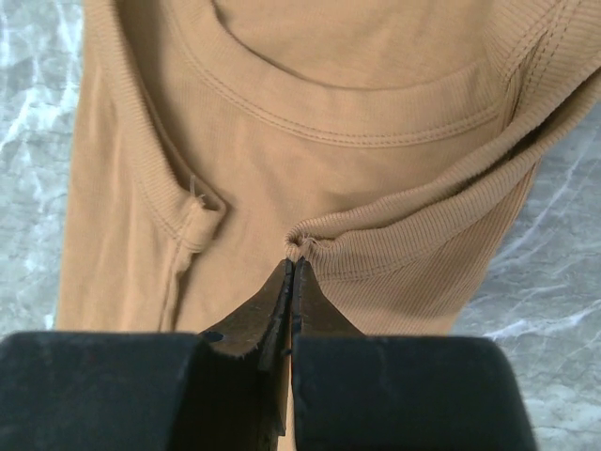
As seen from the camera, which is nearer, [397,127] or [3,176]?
[397,127]

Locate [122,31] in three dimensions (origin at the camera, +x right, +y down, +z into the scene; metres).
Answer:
(-0.082, -0.085, 0.162)

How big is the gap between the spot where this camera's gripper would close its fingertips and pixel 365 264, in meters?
0.034

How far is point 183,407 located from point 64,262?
0.222 m

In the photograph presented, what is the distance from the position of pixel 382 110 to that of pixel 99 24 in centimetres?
12.6

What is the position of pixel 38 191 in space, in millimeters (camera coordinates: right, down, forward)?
(-154, -19, 208)

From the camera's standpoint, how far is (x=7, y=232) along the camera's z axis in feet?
0.724

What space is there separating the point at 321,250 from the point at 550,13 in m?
0.123

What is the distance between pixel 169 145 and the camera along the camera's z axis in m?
0.175

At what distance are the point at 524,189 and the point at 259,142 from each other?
11.6 centimetres

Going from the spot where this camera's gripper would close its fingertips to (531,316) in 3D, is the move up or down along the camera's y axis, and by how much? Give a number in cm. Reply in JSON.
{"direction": "down", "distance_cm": 2.4}

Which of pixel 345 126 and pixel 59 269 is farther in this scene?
pixel 59 269

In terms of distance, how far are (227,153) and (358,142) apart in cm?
6.3

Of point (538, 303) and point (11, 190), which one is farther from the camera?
point (11, 190)

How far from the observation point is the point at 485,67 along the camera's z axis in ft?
0.479

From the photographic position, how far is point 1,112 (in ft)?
0.655

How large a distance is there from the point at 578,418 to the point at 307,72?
20.9 cm

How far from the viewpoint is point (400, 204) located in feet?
0.508

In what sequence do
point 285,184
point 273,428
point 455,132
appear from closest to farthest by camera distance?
1. point 273,428
2. point 455,132
3. point 285,184

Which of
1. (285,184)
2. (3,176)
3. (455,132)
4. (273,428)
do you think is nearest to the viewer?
(273,428)

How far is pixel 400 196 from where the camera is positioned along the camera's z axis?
0.506 feet

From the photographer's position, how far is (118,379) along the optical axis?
3.1 cm

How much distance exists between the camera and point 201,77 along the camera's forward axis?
172mm

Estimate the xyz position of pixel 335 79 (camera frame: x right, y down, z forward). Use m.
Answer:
(0.012, -0.063, 0.160)

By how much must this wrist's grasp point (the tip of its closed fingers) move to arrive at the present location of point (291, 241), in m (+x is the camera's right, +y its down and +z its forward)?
(-0.002, -0.010, 0.014)

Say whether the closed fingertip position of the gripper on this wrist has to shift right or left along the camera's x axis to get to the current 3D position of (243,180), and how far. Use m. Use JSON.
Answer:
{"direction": "left", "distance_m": 0.026}

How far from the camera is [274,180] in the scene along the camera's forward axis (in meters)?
0.177
